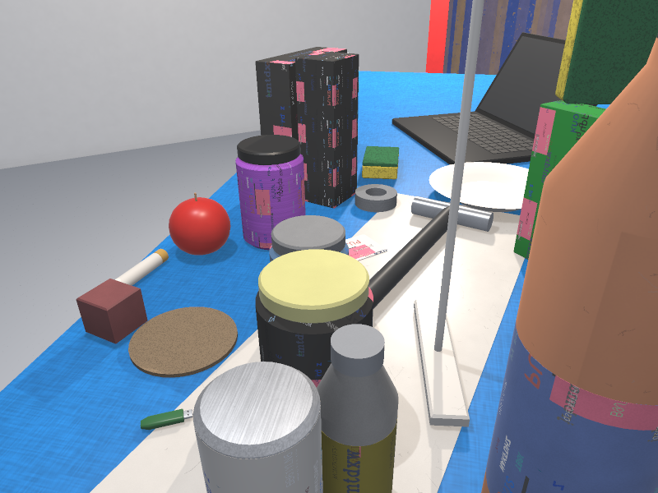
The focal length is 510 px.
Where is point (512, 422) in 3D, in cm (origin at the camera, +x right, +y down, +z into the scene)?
(9.7, 9.4, 27.3)

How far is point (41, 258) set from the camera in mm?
2209

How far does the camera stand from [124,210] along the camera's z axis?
263.1 centimetres

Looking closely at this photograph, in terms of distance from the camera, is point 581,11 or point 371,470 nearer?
point 371,470

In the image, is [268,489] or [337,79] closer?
[268,489]

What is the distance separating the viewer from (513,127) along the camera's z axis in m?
1.084

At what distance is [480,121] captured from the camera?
44.84 inches

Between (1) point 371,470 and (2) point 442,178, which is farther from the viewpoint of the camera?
(2) point 442,178

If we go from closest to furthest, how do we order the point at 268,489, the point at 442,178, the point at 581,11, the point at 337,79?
1. the point at 268,489
2. the point at 581,11
3. the point at 337,79
4. the point at 442,178

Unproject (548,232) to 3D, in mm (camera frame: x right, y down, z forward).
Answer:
(95, -6, 224)

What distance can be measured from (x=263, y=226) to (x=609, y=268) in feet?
1.573

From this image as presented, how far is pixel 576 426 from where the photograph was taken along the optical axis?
0.777 ft

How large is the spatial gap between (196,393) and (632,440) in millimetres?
328

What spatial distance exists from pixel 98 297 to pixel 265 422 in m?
0.310

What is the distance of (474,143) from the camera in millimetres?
1003

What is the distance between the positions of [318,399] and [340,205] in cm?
53.1

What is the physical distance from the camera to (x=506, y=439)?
0.924 ft

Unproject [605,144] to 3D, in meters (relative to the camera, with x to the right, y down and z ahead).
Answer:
(0.109, -0.040, 0.202)

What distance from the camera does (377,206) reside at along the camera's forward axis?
752 millimetres

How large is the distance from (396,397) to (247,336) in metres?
0.240

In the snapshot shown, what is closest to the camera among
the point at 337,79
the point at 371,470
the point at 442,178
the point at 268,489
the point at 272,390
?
the point at 268,489

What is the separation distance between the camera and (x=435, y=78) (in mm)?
1633

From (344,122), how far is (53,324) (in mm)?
1522
